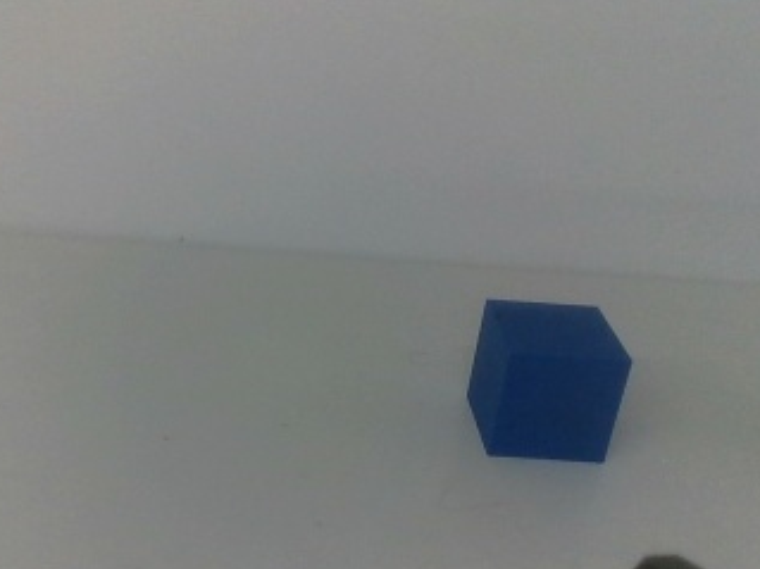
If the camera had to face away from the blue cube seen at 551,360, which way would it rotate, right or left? left
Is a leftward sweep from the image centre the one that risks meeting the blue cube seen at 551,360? no
